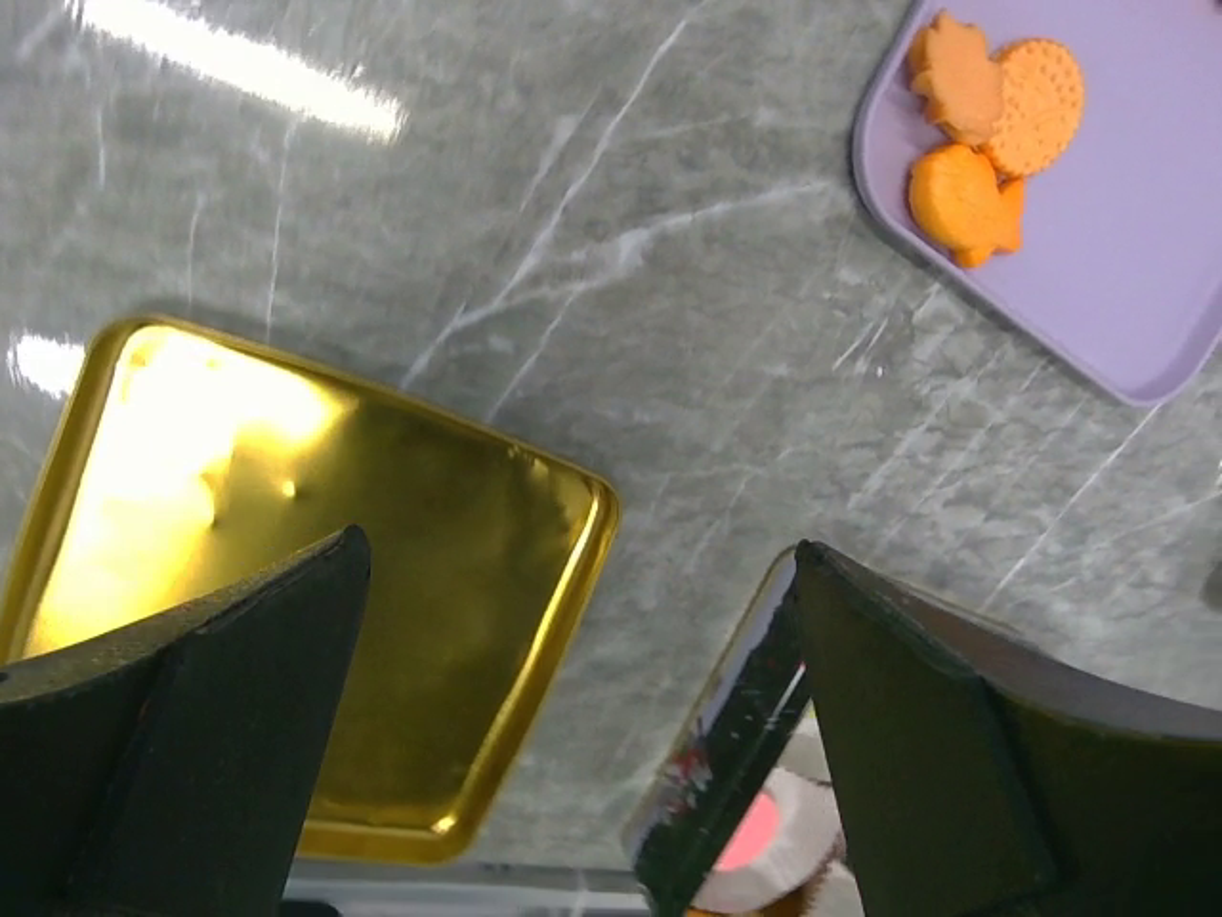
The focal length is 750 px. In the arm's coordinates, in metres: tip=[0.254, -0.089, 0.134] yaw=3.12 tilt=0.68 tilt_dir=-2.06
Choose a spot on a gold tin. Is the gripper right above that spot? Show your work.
Gold tin: at (210, 453)
Spot straight below the gripper: (477, 423)
Gap right in the image: about -0.085 m
Gap up in the image: about -0.007 m
Image right, in the arm's axes = (cos(yaw), sin(yaw)) = (cos(3.12), sin(3.12)) = (-1.000, 0.022)
Image up, in the arm's axes = (-sin(yaw), cos(yaw)) = (-0.022, -1.000)
Move = gap right * image right + gap up * image up = -0.085 * (-1.000, 0.022) + (-0.007) * (-0.022, -1.000) = (0.085, 0.005) m
New position = tip + move = (0.254, -0.089) + (0.085, 0.005) = (0.339, -0.084) m
Length of the move = sqrt(0.085^2 + 0.005^2) = 0.085 m
Lined up (within 0.02 m)? 0.085 >= 0.02, so no
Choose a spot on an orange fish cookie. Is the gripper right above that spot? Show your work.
Orange fish cookie: at (969, 214)
Spot straight below the gripper: (477, 423)
Gap right in the image: about 0.181 m
Gap up in the image: about 0.071 m
Image right, in the arm's axes = (cos(yaw), sin(yaw)) = (cos(3.12), sin(3.12)) = (-1.000, 0.022)
Image up, in the arm's axes = (-sin(yaw), cos(yaw)) = (-0.022, -1.000)
Move = gap right * image right + gap up * image up = 0.181 * (-1.000, 0.022) + 0.071 * (-0.022, -1.000) = (-0.183, -0.067) m
New position = tip + move = (0.254, -0.089) + (-0.183, -0.067) = (0.071, -0.156) m
Length of the move = sqrt((-0.183)^2 + (-0.067)^2) = 0.195 m
Lined up (within 0.02 m)? 0.195 >= 0.02, so no
